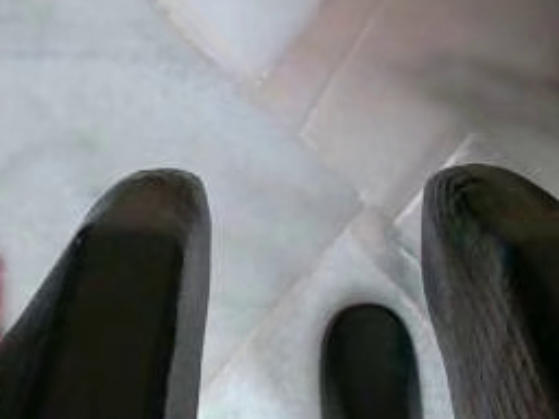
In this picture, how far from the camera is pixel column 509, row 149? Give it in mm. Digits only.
666
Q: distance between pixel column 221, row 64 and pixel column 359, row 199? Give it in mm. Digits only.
148
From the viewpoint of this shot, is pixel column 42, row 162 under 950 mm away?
Yep
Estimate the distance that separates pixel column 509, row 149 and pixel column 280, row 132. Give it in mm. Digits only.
172
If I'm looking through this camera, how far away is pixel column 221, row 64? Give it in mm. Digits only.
679
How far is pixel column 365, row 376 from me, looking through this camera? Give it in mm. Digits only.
623
